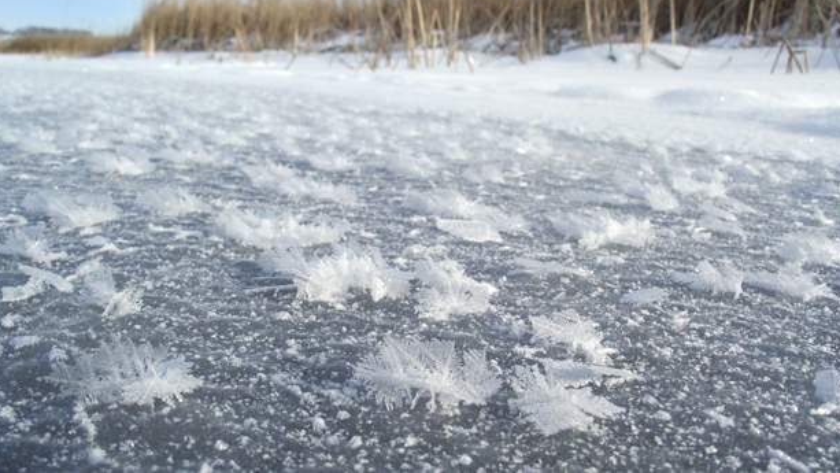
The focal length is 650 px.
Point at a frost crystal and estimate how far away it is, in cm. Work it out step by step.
Location: (126, 376)
Endpoints: (51, 376), (200, 381)
Apparent span = √((200 - 51)² + (381 - 376)²) = 149 px
True span ≈ 4.3 cm
Depth = focal length × true span / apparent span = 650 × 4.3 / 149 = 18.8 cm
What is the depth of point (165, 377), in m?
0.187
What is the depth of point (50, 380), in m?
0.187
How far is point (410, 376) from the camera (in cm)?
18.8
